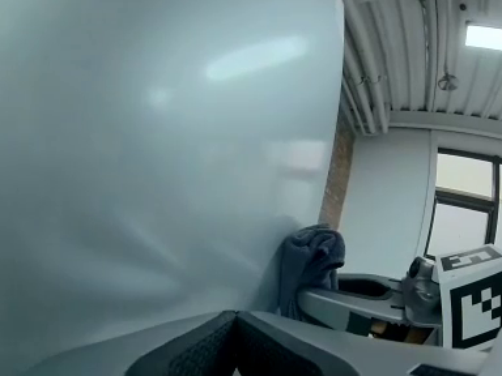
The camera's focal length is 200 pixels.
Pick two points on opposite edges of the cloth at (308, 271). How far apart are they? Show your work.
True size ≈ 5.8 cm
Edge pixels: (278, 270), (335, 273)
Apparent size = √((335 − 278)² + (273 − 270)²) = 57 px
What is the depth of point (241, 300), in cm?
15.6
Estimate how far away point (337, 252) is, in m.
0.172
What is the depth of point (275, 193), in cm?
16.0
